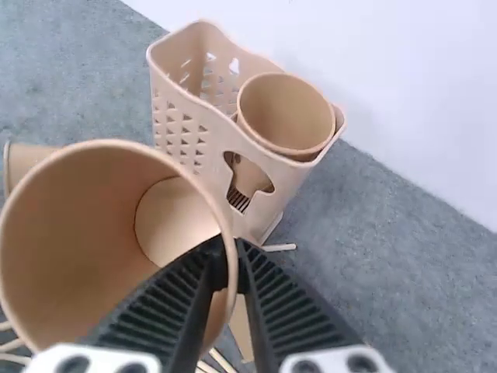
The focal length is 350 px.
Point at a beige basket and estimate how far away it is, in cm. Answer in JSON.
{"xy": [199, 69], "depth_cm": 32.8}
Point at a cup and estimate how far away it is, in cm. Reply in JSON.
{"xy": [283, 113], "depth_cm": 29.6}
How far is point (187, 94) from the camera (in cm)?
25.3
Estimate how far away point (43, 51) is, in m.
0.437
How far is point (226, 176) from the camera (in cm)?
30.3
